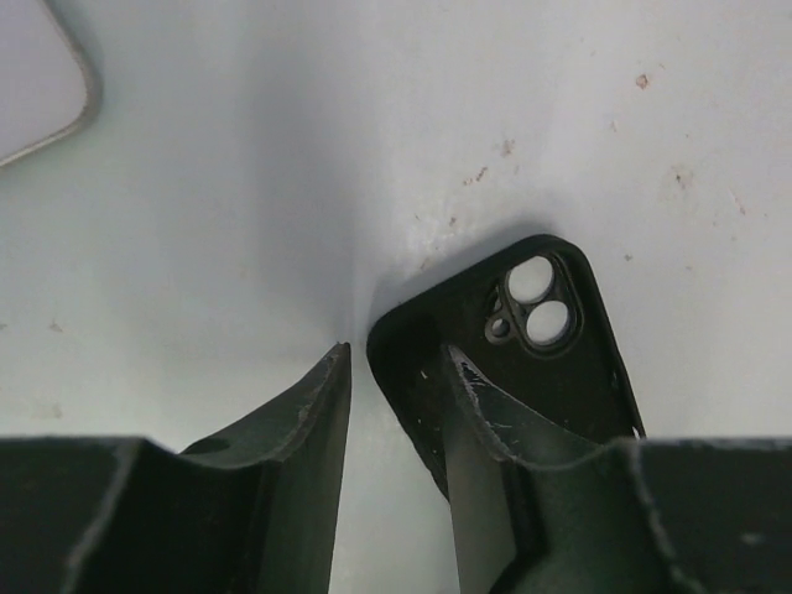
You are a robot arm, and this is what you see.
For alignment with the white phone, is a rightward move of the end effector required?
No.
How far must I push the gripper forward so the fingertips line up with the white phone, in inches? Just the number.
1.1
